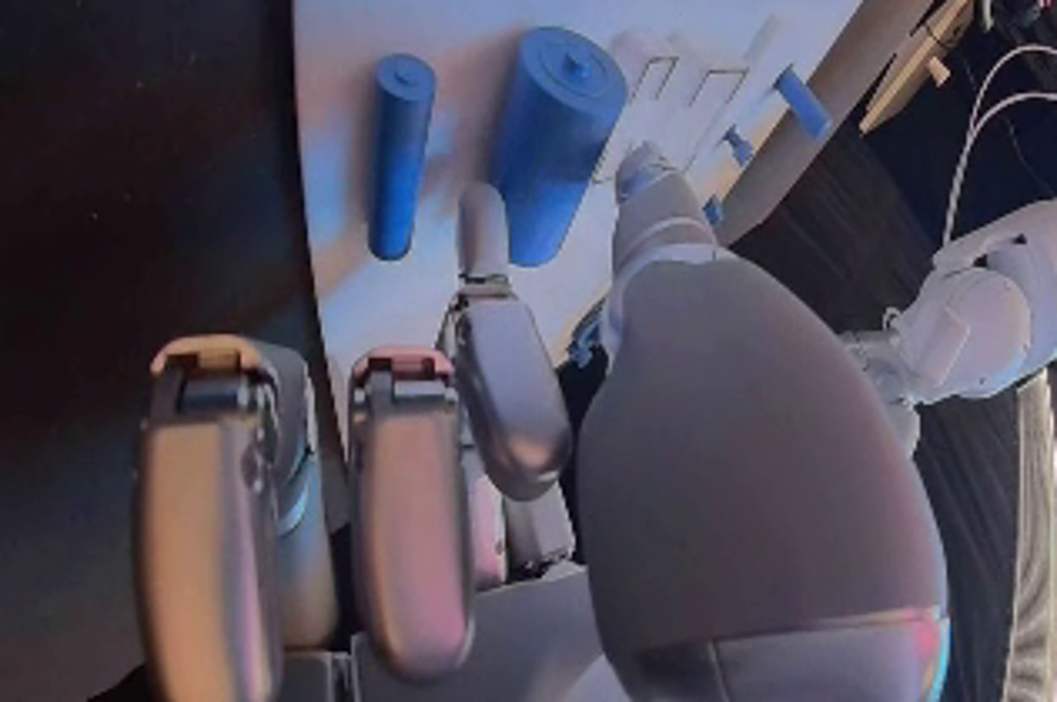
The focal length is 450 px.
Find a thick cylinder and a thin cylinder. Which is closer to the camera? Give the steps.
Thick cylinder: pixel (556, 138), depth ≈ 12.1 cm
Thin cylinder: pixel (396, 152), depth ≈ 9.9 cm
Comparison: 9.9 < 12.1
Closer to the camera: thin cylinder
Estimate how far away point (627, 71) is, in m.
0.157
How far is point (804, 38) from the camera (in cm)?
26.6
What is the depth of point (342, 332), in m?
0.169
